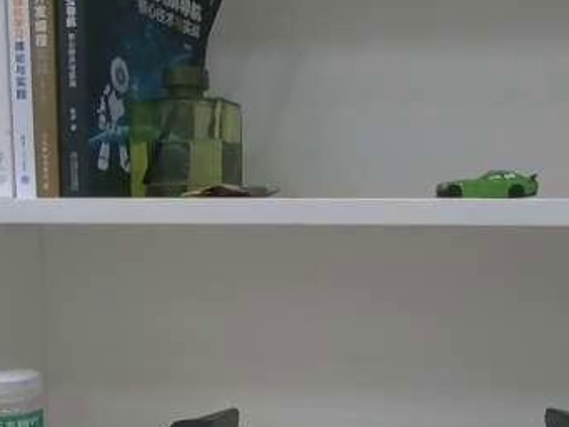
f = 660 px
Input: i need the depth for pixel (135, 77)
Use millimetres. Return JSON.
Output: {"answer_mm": 614}
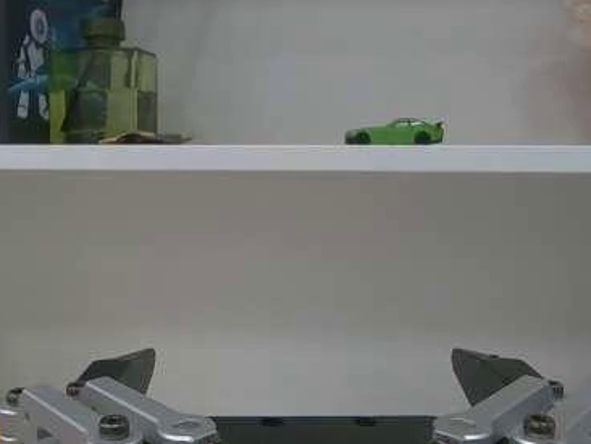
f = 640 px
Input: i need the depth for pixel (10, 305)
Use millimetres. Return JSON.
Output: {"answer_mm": 727}
